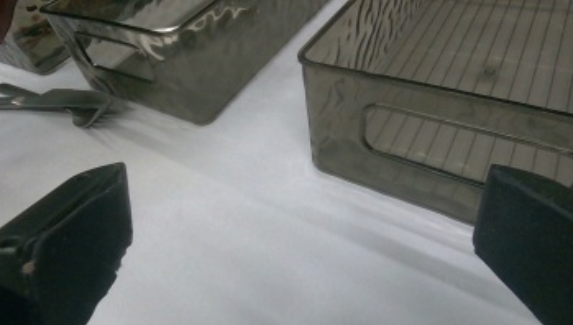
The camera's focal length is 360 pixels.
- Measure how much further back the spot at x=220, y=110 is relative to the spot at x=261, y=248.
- 0.081 m
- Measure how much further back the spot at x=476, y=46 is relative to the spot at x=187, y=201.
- 0.064 m
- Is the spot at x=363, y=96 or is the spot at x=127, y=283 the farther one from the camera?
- the spot at x=127, y=283
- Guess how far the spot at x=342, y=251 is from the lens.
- 0.182 m
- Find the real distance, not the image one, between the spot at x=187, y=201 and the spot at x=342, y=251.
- 0.097 m
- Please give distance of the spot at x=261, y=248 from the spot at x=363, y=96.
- 0.093 m
